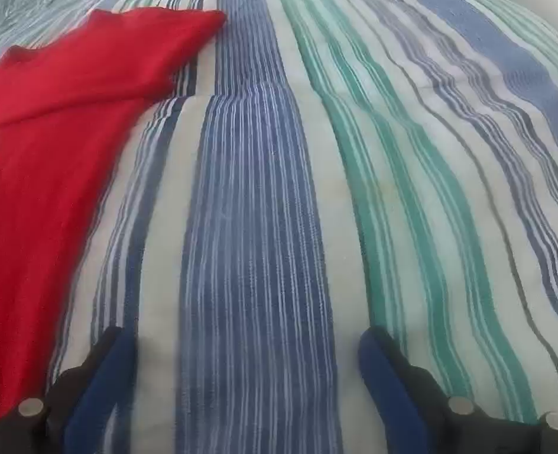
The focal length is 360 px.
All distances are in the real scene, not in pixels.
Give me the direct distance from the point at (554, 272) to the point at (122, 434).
Close to 6.6 inches.
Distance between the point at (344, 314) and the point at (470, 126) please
About 5.0 inches apart.
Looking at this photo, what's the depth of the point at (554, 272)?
Around 4.5 inches.
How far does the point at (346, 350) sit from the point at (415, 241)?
About 1.9 inches, straight-line.
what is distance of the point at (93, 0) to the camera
The point at (93, 0) sits about 19.2 inches away.
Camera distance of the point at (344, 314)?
4.4 inches from the camera.
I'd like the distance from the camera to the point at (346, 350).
It's roughly 4.1 inches from the lens.
